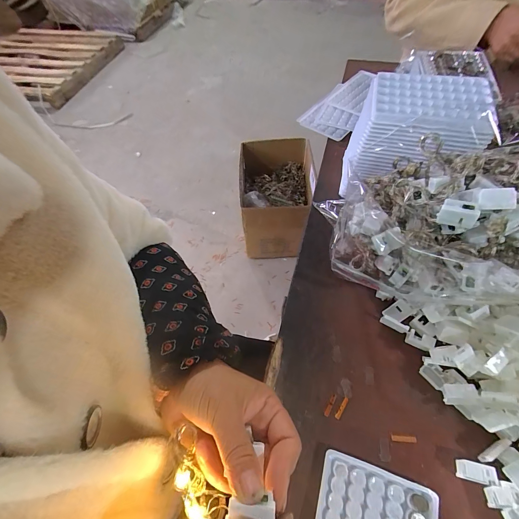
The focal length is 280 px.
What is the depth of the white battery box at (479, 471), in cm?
24.0
